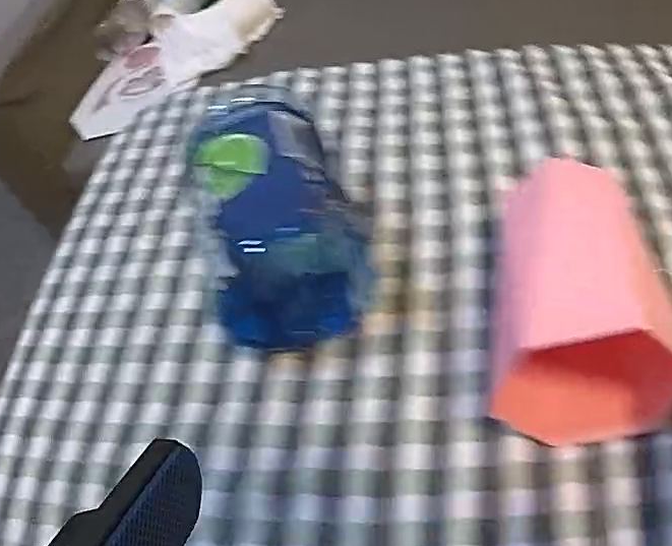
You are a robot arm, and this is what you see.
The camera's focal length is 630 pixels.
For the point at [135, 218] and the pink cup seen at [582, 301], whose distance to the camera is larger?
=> the point at [135, 218]
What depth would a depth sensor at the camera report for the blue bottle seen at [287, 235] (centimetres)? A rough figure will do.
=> 22 centimeters
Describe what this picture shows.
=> A blurry view of a table with a checkered cloth, with a clear and blue container with a green spot and a pink hollow six-sided object lying on it, and a dark gripper finger at the lower left.
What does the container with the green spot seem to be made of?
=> Plastic
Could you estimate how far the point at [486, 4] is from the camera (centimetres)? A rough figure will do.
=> 84 centimeters
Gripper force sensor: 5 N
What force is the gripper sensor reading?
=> 5 N
